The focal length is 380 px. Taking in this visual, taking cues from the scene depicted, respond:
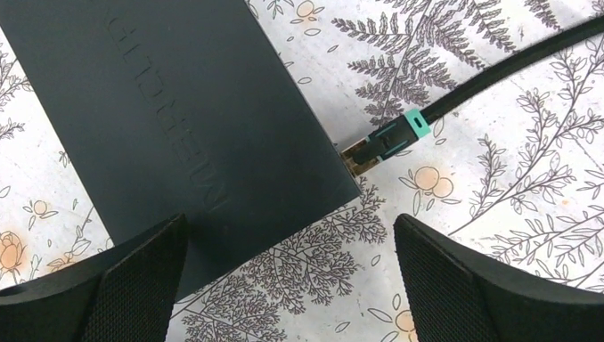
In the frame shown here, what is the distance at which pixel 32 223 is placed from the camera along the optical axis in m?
0.19

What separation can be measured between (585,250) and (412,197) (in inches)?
2.73

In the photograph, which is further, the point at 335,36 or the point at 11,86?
the point at 11,86

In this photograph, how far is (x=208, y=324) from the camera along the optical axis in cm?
17.8

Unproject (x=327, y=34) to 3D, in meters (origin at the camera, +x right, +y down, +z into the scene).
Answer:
(0.011, -0.060, 0.168)

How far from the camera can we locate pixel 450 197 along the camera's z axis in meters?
0.16

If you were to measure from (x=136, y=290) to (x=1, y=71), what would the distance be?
0.563ft

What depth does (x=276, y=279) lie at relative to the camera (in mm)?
172

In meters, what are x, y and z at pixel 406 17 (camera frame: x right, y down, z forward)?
(0.044, -0.065, 0.162)

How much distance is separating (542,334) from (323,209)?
0.286 ft

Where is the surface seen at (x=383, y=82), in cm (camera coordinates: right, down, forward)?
(3.5, -3.8, 16.4)

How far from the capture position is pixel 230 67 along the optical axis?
149mm

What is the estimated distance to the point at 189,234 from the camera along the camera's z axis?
0.497 ft

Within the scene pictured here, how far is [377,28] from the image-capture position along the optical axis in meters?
0.17

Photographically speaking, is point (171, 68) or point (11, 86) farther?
point (11, 86)

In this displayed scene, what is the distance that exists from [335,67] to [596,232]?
0.406 feet

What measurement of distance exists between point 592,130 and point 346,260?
11.1 centimetres

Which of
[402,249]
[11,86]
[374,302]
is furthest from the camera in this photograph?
[11,86]

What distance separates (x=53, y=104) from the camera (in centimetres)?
16.3

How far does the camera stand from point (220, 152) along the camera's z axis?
14.9 cm

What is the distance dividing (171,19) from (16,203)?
131mm

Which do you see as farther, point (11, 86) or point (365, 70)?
point (11, 86)

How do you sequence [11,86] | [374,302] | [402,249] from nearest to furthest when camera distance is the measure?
[402,249] < [374,302] < [11,86]
